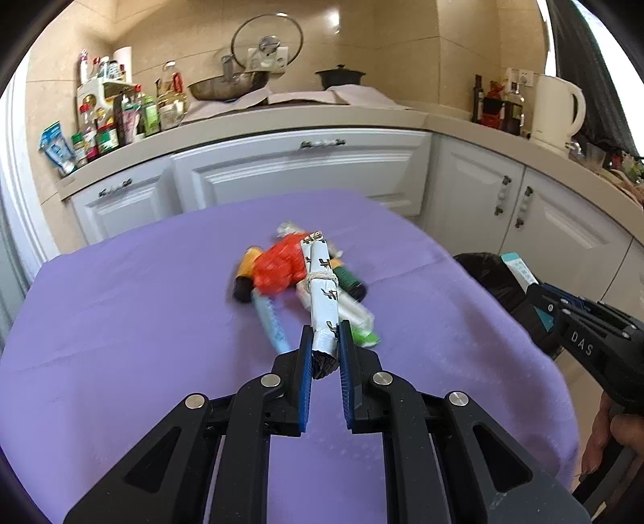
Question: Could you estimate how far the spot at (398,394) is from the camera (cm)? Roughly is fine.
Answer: 7 cm.

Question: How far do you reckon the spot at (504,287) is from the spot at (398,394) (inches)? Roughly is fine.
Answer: 20 in.

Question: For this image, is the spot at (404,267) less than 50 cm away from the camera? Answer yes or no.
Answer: Yes.

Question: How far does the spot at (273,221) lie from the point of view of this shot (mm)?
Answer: 370 mm.

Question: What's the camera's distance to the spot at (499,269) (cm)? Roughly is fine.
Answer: 42 cm.

